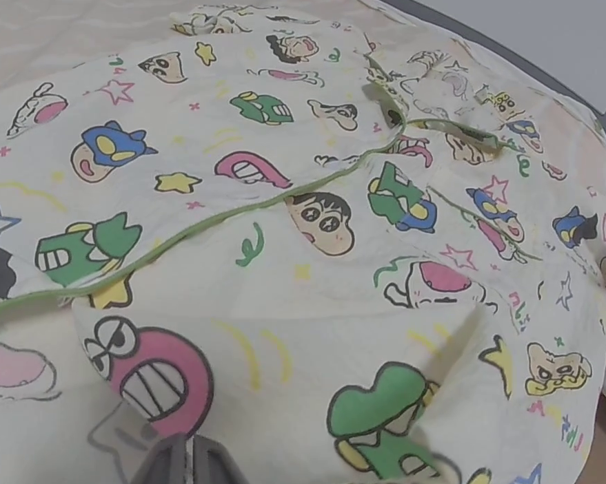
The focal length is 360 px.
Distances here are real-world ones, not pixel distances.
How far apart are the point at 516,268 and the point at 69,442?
24.2 cm

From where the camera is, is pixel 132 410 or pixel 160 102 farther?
pixel 160 102

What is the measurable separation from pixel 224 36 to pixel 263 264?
0.839 feet

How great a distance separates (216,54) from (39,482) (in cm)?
31.2

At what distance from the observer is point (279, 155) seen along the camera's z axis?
21.8 centimetres

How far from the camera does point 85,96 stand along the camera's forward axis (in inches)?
7.44

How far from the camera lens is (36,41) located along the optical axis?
25.4 cm

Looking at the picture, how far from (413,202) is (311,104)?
4.58 inches

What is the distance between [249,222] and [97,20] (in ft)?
1.122

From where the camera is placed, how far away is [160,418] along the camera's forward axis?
0.090 m

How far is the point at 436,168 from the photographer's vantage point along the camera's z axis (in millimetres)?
256

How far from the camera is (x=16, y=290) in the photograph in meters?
0.095

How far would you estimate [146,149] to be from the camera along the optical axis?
0.187 m

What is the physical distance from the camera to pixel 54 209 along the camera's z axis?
0.132 m

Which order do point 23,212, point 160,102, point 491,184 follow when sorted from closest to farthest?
point 23,212, point 160,102, point 491,184

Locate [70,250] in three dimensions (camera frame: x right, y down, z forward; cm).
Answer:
(-9.0, 0.3, 12.0)

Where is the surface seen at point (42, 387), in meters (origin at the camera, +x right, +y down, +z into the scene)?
(-0.084, 0.050, 0.091)

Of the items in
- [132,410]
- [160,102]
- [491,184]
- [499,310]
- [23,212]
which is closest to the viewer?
[132,410]

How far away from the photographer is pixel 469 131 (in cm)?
28.5

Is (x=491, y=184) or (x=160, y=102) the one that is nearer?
(x=160, y=102)

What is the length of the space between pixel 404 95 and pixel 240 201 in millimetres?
241

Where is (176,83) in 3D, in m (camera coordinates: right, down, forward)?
(-0.085, -0.115, 0.232)

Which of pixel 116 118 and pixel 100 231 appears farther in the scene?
pixel 116 118
